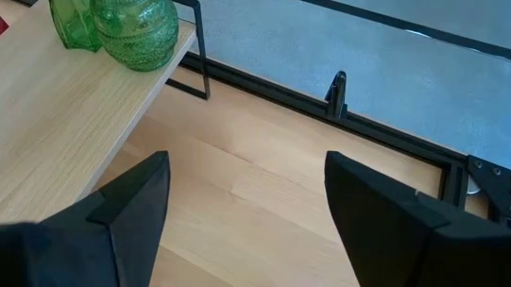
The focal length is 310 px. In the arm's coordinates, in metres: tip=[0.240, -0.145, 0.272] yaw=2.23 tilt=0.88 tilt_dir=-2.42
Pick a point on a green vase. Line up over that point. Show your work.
Green vase: at (135, 18)
Going straight down, the gripper lands at: (244, 251)
Gap right in the image ≈ -0.081 m
Gap up in the image ≈ 0.151 m
Image right, in the arm's axes = (cos(yaw), sin(yaw)) = (cos(2.23), sin(2.23)) = (-0.612, 0.790)
Image up, in the arm's axes = (-sin(yaw), cos(yaw)) = (-0.790, -0.612)
Move = gap right * image right + gap up * image up = -0.081 * (-0.612, 0.790) + 0.151 * (-0.790, -0.612) = (-0.070, -0.156) m
New position = tip + move = (0.240, -0.145) + (-0.070, -0.156) = (0.170, -0.301) m
Distance to move = sqrt((-0.070)^2 + (-0.156)^2) = 0.171 m
Lined up to begin with (within 0.02 m)? 0.171 >= 0.02, so no
